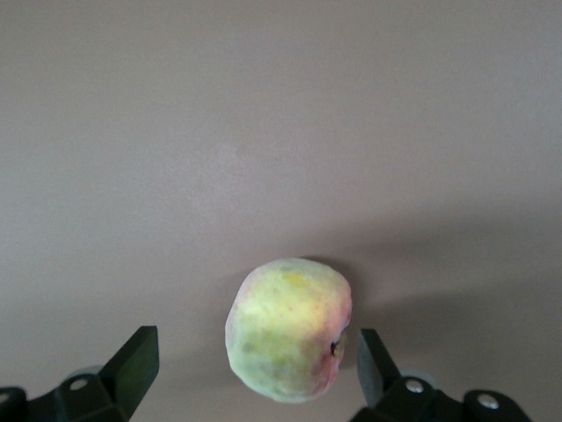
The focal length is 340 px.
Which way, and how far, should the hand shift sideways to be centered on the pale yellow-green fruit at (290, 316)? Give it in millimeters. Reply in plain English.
The off-center distance of the pale yellow-green fruit at (290, 316) from the gripper centerline is 14mm to the right.
